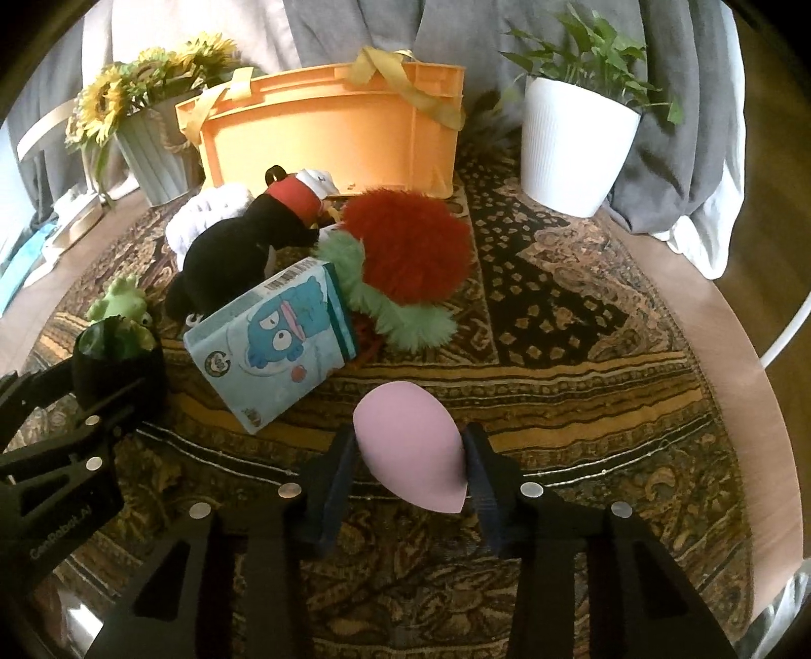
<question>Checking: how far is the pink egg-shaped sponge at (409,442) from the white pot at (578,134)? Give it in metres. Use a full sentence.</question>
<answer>The distance of the pink egg-shaped sponge at (409,442) from the white pot at (578,134) is about 0.329 m.</answer>
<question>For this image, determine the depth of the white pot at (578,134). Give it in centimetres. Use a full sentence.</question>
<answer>The distance between the lens and the white pot at (578,134) is 22.9 cm.</answer>
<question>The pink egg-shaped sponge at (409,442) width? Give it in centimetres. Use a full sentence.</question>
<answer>To grasp the pink egg-shaped sponge at (409,442), the gripper must open about 3.5 cm.</answer>
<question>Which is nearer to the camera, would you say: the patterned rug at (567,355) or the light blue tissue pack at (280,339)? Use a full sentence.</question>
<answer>Of the patterned rug at (567,355) and the light blue tissue pack at (280,339), the shallower in depth is the light blue tissue pack.</answer>
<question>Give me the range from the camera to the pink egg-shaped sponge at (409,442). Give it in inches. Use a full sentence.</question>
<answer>The distance from the camera to the pink egg-shaped sponge at (409,442) is 4.2 in.</answer>
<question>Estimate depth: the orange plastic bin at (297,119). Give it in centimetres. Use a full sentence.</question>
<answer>Looking through the camera, the orange plastic bin at (297,119) is about 21.7 cm away.</answer>
